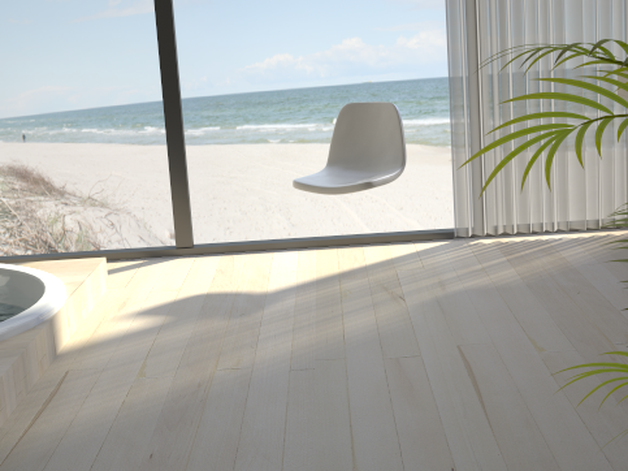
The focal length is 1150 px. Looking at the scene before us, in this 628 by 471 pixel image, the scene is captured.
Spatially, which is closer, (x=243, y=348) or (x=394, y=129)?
(x=243, y=348)

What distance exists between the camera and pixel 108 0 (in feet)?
48.9

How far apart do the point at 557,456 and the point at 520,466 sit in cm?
11

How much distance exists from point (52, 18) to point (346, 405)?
41.1 feet

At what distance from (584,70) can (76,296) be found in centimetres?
242

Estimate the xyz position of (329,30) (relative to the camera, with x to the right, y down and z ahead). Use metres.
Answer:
(0.21, -2.71, 15.23)

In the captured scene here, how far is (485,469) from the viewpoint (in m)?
2.65

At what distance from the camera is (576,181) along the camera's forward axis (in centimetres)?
513

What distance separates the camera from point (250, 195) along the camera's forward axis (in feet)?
51.3

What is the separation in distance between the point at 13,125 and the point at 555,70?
10913 millimetres

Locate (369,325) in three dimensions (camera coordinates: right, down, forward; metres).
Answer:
(0.19, 0.31, 3.92)

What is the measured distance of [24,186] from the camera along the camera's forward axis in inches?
589

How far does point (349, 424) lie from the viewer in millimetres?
2995

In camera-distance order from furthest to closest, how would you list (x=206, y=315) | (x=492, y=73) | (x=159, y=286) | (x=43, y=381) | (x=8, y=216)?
(x=8, y=216), (x=492, y=73), (x=159, y=286), (x=206, y=315), (x=43, y=381)

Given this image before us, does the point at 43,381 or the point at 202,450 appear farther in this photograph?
the point at 43,381

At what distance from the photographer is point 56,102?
15.0m

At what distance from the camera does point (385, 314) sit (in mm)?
4061

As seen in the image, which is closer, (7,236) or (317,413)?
(317,413)

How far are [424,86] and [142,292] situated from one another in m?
11.1

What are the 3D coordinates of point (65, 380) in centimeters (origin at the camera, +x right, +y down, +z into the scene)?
(-76, 44, 355)

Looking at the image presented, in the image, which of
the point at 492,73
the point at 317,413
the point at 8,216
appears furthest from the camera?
the point at 8,216

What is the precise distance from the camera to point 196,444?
2936 millimetres

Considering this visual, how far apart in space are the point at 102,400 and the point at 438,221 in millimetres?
12491
